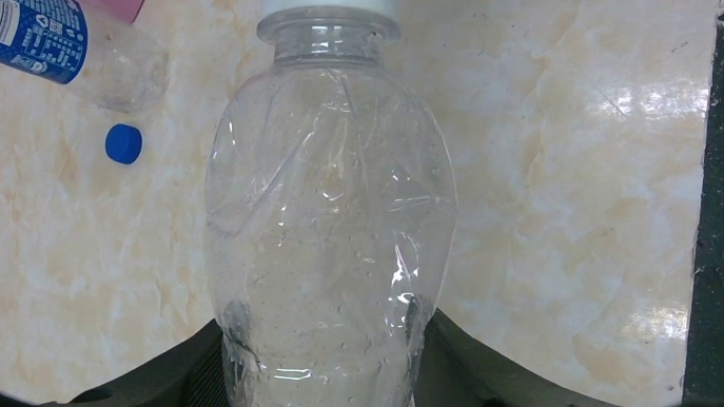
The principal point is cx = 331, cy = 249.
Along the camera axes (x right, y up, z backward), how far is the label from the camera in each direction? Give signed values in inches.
-6.9, 4.9, -10.0
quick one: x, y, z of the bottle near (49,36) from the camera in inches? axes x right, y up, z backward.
-6.6, 5.0, -10.5
